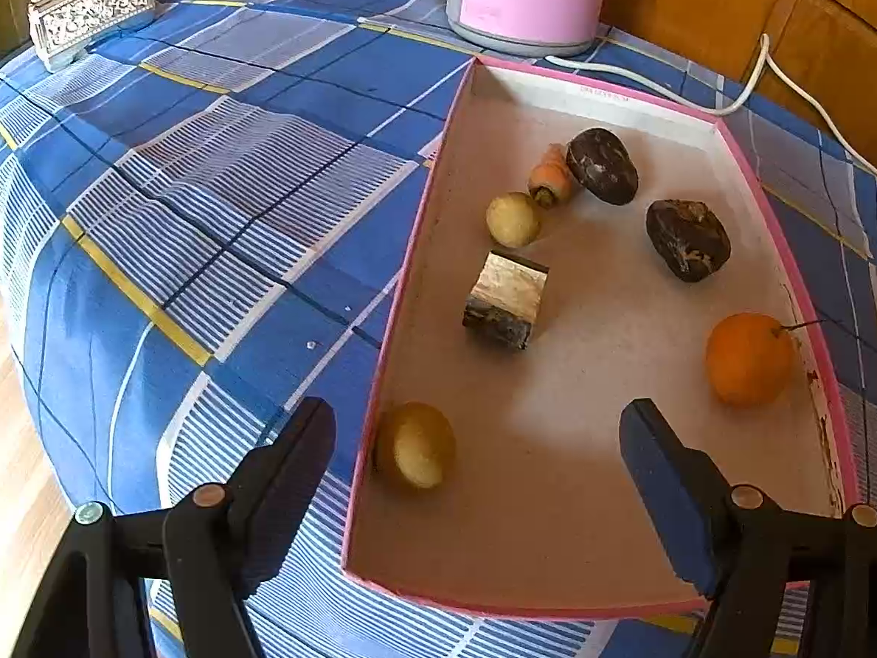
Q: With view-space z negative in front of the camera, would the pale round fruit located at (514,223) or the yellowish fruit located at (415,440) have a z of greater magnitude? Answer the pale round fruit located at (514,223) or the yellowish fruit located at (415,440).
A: the pale round fruit
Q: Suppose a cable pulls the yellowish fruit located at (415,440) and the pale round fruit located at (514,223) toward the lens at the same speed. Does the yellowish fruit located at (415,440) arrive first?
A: yes
